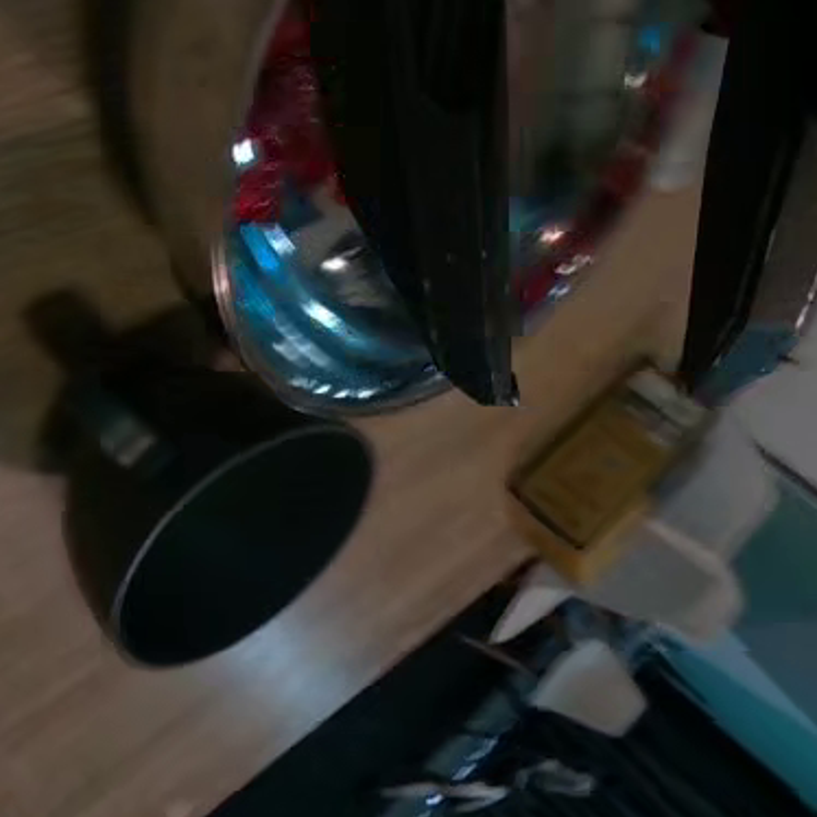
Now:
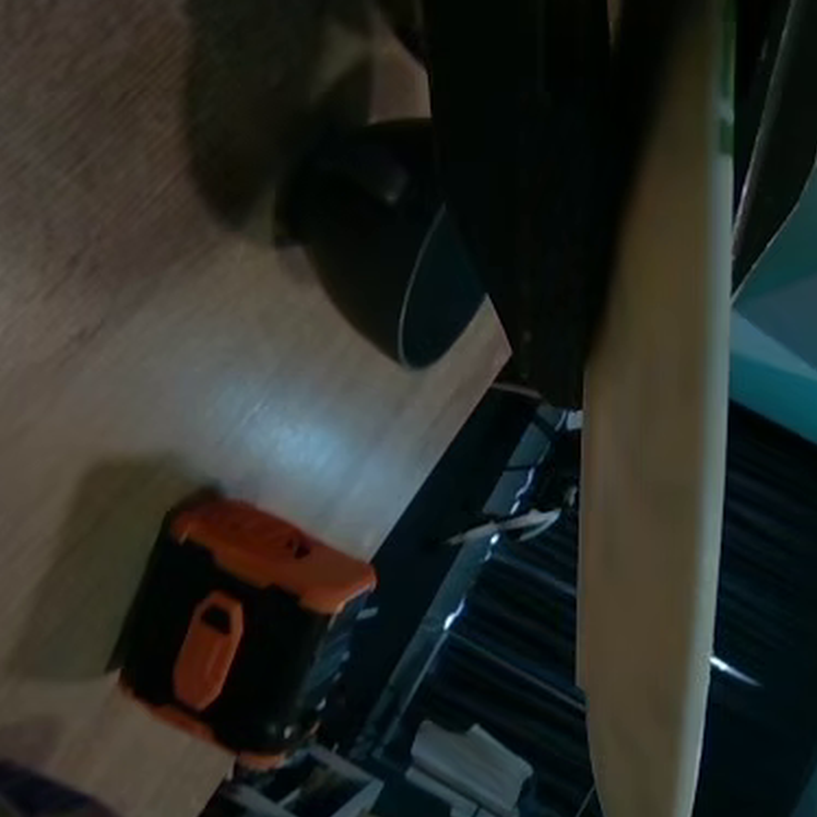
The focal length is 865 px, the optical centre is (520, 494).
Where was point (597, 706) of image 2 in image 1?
on the gripper
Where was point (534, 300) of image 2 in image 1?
on the gripper
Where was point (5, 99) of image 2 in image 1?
out of view
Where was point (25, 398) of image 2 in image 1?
out of view
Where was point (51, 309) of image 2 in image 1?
out of view
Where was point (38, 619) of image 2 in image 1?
out of view
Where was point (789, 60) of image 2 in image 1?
on the gripper
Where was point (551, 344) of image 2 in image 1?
on the gripper
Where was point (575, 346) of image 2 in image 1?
on the gripper
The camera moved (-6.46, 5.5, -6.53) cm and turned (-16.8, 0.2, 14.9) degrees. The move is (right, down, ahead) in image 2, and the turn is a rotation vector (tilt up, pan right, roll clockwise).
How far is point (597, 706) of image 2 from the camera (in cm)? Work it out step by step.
Same point in image 1: it moves with the camera, so can't triangulate
Estimated depth ≈ 10.0 cm
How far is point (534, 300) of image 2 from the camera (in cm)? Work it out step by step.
Same point in image 1: it moves with the camera, so can't triangulate
Estimated depth ≈ 8.0 cm
